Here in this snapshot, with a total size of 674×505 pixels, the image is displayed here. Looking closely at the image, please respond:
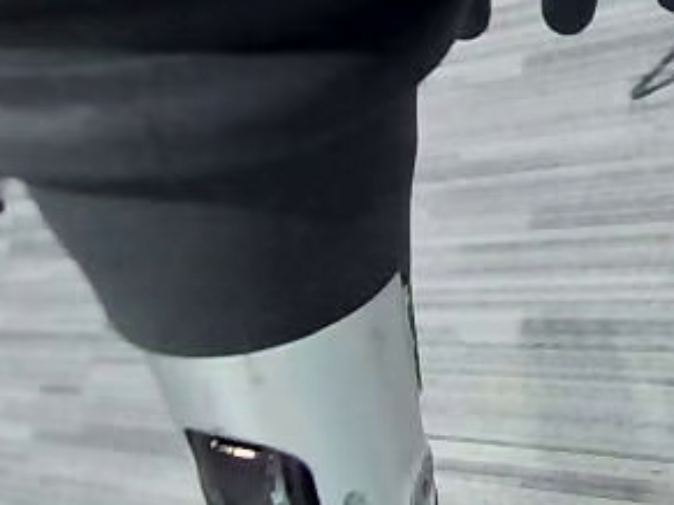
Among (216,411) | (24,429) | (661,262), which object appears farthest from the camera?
(24,429)

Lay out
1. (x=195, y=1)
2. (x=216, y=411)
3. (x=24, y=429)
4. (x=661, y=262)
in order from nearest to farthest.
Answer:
(x=195, y=1), (x=216, y=411), (x=661, y=262), (x=24, y=429)

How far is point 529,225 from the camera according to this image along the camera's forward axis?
0.674m

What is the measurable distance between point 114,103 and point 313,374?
2.9 cm

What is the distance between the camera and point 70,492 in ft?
3.241

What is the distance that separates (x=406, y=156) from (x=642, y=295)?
1.926ft

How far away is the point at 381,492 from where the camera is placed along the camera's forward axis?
0.076m

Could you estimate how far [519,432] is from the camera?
2.063 feet

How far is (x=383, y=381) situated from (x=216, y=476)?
1.8cm

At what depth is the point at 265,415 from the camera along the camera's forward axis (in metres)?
0.067

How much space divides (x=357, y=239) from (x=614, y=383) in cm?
58.5

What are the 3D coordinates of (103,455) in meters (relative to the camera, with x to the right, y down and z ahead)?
(-0.278, 0.243, 0.968)

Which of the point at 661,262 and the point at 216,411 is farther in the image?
the point at 661,262

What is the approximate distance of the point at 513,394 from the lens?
0.641 metres

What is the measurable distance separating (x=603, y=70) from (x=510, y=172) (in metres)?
0.141

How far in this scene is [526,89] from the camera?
0.715 m

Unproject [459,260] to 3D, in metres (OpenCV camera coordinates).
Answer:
(0.126, 0.009, 0.716)

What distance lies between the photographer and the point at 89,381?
1.030 meters

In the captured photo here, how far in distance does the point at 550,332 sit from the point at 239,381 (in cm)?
60.6

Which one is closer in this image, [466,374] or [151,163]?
[151,163]

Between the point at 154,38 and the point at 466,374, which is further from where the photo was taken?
the point at 466,374

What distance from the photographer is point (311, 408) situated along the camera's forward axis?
68 millimetres

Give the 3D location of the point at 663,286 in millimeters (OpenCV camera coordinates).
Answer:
(281, 31, 576)
